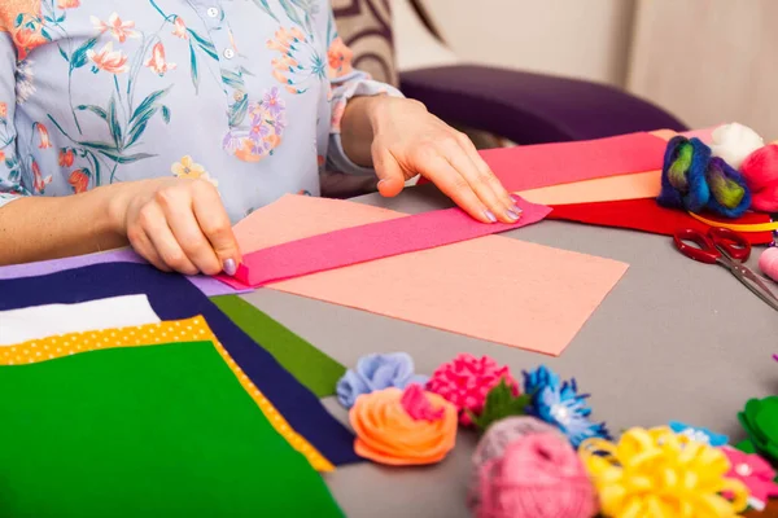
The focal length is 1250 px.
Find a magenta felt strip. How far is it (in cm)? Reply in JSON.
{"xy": [368, 244], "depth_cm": 96.7}
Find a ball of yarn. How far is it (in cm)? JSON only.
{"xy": [700, 180], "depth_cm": 100.8}
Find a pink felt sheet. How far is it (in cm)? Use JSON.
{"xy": [445, 277], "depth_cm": 92.6}
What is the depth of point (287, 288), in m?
0.912
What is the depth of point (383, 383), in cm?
78.5
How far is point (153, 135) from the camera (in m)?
1.084
